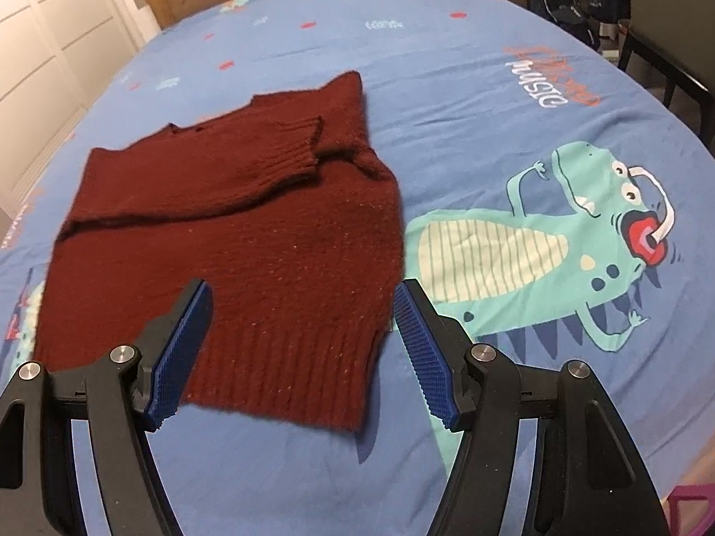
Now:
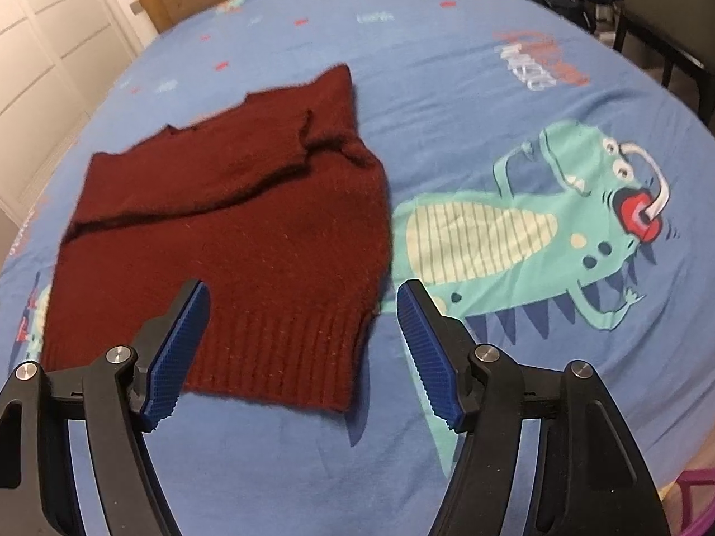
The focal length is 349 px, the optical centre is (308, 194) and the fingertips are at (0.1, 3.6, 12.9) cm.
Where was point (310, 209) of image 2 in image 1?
[321, 220]
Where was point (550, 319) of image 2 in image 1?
[559, 340]
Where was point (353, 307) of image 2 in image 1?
[366, 324]
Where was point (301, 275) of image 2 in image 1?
[311, 288]
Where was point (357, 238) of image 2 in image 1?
[369, 253]
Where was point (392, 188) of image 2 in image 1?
[405, 203]
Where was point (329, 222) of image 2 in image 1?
[340, 235]
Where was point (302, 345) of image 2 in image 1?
[312, 361]
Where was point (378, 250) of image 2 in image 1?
[391, 266]
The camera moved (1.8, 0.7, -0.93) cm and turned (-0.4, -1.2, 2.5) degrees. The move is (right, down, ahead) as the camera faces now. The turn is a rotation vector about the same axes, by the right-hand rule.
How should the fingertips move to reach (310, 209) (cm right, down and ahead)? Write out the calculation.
Match in image 1: (321, 220)
Lens distortion: small
Without the rotation = (321, 220) rotated by (0.4, 1.2, -2.5) degrees = (329, 217)
Parallax in x = 329 - 310 = 19 px
Pixels from centre = 329 - 308 = 21 px
Depth = (focal length * move right - pixels from centre * move ahead) / parallax = (349 * 1.8 - 21 * (-0.93)) / 19 = (628.2 - (-19.53)) / 19 = 647.73 / 19 = 34.1 cm
Right of the camera = (x - centre x) * depth / focal length = (310 - 308) * 34.1 / 349 = 0.2 cm
Down from the camera = (y - centre y) * depth / focal length = (209 - 194) * 34.1 / 349 = 1.5 cm
From the fingertips = (right, down, depth) - fingertips = (0.2, 1.5, 34.1) - (0.1, 3.6, 12.9) = (0.1, -2.1, 21.2) cm
Between the fingers? no
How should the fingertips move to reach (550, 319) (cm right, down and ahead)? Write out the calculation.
Match in image 1: (559, 340)
Lens distortion: too large to triangulate
Depth: about 20.1 cm
Right of the camera: about 18.1 cm
Down from the camera: about 9.4 cm
From the fingertips = (right, down, depth) - fingertips = (18.1, 9.4, 20.1) - (0.1, 3.6, 12.9) = (18.0, 5.8, 7.2) cm
Between the fingers? no
